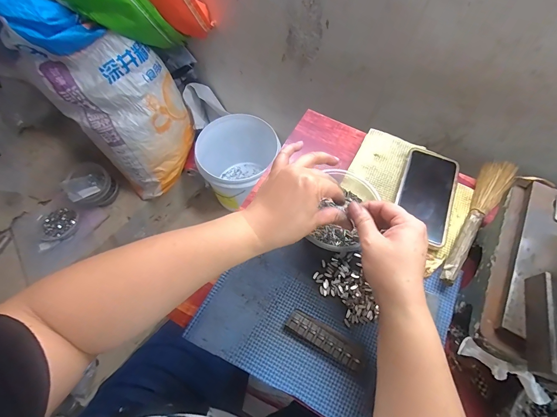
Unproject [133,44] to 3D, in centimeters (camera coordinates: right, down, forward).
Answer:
(-36.2, -40.9, 75.2)

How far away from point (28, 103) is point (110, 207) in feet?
1.222

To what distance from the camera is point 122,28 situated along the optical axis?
2.340 feet

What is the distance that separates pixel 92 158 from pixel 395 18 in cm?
94.7

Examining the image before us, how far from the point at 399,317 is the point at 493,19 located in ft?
1.486

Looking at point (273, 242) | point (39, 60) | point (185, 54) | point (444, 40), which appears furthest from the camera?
point (185, 54)

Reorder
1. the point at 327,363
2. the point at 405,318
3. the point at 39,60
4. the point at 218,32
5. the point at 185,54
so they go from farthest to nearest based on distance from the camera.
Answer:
the point at 185,54, the point at 218,32, the point at 39,60, the point at 327,363, the point at 405,318

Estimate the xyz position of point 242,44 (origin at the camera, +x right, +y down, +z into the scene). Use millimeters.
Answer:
(-97, -450, 829)

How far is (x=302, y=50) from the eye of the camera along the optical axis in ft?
2.338

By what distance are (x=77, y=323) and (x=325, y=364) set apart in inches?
10.19

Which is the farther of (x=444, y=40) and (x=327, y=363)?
(x=444, y=40)

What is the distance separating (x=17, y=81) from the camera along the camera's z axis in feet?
2.717

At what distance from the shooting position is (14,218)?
0.978 metres

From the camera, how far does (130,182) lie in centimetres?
99.1

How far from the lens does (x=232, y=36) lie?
0.837 m

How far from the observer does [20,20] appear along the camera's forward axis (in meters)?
0.583

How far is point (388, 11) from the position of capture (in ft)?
1.735

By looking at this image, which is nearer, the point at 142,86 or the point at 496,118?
the point at 496,118

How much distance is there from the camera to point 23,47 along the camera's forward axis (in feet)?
2.129

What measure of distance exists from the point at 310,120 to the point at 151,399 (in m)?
0.502

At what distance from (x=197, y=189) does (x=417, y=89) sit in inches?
31.57

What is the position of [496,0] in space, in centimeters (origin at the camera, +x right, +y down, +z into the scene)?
(30.4, -29.1, 42.2)

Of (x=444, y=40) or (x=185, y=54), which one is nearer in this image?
(x=444, y=40)
